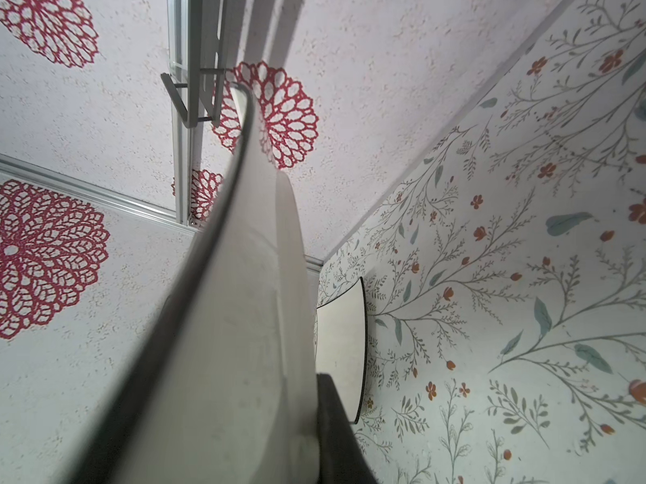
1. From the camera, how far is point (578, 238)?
0.237 m.
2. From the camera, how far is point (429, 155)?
0.457 m.
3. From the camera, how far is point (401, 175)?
0.557 m.
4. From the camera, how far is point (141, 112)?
0.490 m.
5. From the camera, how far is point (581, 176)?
0.247 m.
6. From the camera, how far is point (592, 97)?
0.258 m.
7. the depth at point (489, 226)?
0.316 m.
